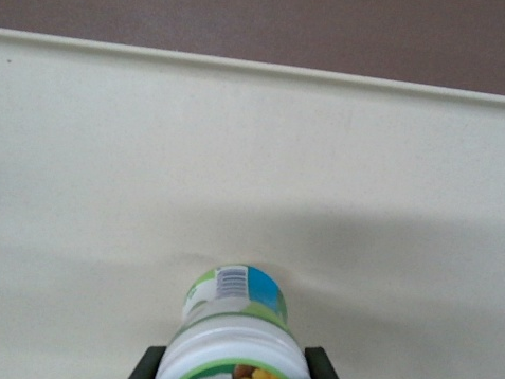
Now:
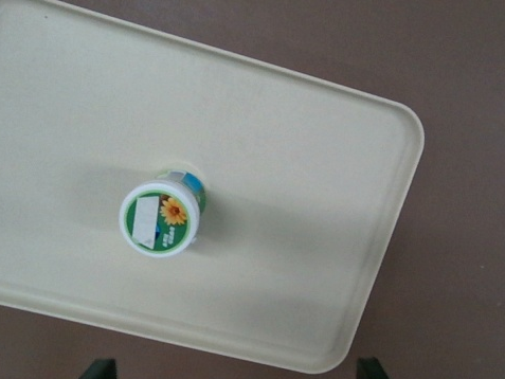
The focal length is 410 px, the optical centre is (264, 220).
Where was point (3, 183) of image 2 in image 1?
out of view
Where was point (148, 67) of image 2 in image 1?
[170, 111]
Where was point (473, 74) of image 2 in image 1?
out of view
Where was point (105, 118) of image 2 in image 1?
[113, 198]
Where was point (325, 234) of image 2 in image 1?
[474, 329]
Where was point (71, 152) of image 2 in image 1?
[69, 257]
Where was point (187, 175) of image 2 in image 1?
[250, 272]
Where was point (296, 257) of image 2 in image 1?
[432, 370]
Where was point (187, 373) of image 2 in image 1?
out of view
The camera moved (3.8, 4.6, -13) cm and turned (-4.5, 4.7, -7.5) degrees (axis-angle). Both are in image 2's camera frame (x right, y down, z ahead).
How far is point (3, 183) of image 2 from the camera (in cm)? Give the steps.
Same point in image 1: out of view, so can't triangulate
Depth ~ 35.3 cm
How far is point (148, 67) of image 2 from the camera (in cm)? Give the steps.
Same point in image 1: (170, 111)
Lens distortion: small
Without the rotation = (170, 111) rotated by (4.5, -4.7, 7.5) degrees = (149, 59)
Disparity in y = 59 - 67 = -8 px, too small to triangulate
Depth ~ 33.5 cm
